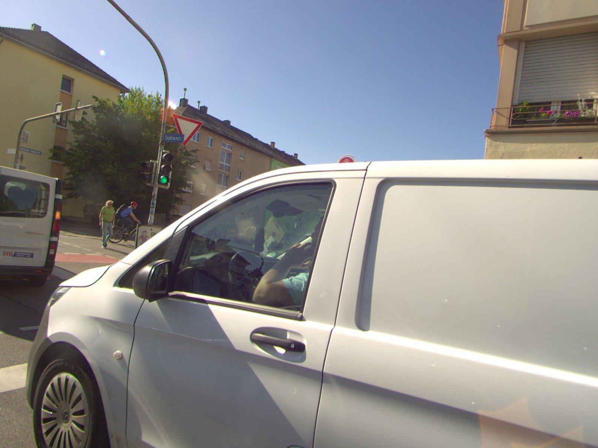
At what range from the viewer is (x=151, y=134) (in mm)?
28584

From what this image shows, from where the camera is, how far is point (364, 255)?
1.62 metres

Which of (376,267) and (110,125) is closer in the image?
(376,267)

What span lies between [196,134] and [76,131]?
21.8m

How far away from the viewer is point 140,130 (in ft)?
91.4

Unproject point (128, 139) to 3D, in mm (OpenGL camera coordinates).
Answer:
(-12109, 5758, -26126)

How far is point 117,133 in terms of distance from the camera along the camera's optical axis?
26.1m

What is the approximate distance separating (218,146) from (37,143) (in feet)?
65.8

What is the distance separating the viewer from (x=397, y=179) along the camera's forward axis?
4.32ft

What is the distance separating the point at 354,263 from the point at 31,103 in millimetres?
34114

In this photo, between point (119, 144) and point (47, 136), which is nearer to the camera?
point (119, 144)

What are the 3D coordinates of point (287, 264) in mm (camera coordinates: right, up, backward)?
(-97, -328, -3104)

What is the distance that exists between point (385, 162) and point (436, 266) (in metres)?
0.48

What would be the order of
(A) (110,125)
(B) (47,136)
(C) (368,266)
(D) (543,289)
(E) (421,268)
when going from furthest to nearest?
(B) (47,136) → (A) (110,125) → (C) (368,266) → (E) (421,268) → (D) (543,289)

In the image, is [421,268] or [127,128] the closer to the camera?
[421,268]

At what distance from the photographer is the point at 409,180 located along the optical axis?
4.19 ft

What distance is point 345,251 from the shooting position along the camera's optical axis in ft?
4.75

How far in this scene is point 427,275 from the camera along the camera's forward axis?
151 centimetres

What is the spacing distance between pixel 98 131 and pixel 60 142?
4744mm

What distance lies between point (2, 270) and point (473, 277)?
6.63 m

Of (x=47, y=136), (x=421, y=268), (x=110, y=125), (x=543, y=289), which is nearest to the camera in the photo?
(x=543, y=289)

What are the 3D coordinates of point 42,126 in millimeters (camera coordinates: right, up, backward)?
(-19812, 7219, -28272)

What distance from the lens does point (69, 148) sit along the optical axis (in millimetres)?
30050
